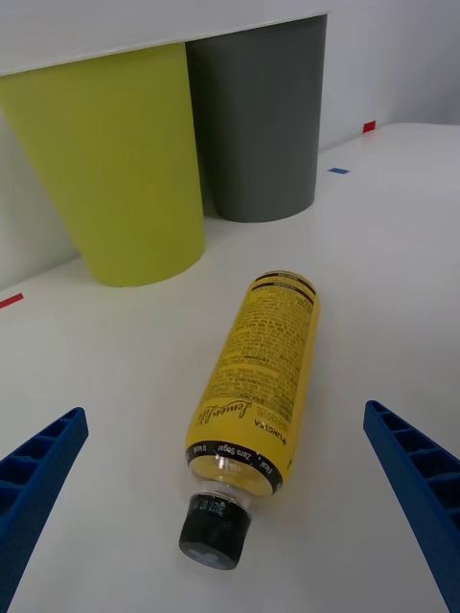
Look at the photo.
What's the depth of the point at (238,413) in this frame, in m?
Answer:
around 0.200 m
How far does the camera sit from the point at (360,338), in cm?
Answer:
around 31.8 cm
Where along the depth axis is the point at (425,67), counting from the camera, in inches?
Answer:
around 33.7 in
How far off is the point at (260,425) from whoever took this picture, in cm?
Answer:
around 19.6 cm
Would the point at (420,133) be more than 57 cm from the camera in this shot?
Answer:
yes
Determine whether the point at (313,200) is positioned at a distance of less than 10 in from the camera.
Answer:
no
